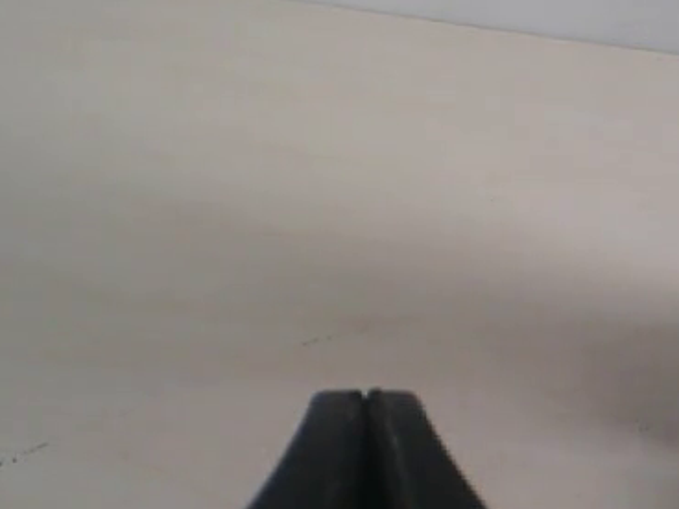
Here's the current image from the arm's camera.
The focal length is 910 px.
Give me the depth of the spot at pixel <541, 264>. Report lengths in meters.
~0.447 m

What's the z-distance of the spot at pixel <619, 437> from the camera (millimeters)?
~362 mm

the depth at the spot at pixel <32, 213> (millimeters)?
~439 mm

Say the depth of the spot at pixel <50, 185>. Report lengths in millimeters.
~458 mm

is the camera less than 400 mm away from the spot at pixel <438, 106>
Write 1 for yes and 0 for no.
0

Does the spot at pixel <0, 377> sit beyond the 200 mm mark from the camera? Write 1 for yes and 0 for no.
1

